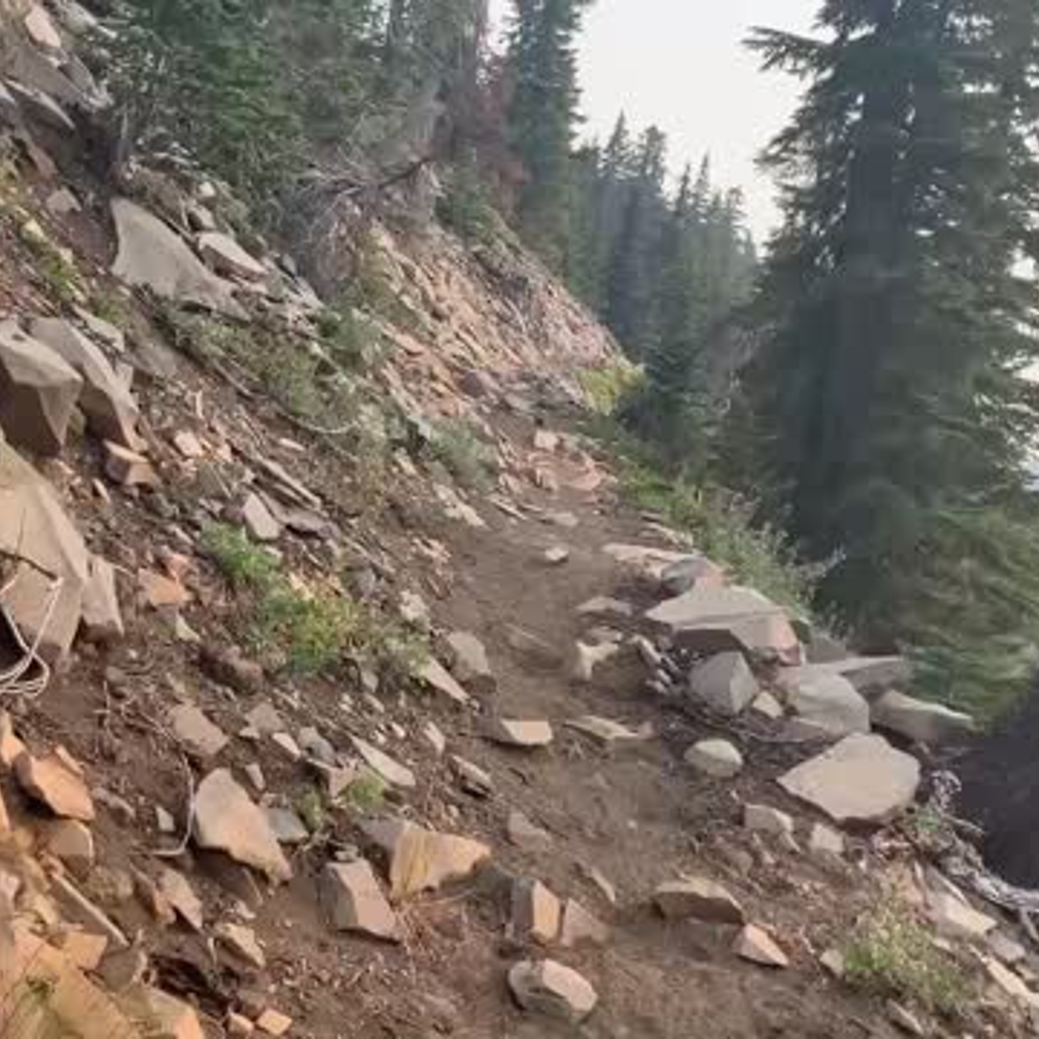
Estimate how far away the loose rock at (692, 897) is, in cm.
498.8
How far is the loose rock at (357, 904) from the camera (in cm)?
421.9
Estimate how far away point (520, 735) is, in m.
6.057
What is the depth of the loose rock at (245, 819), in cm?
419.1
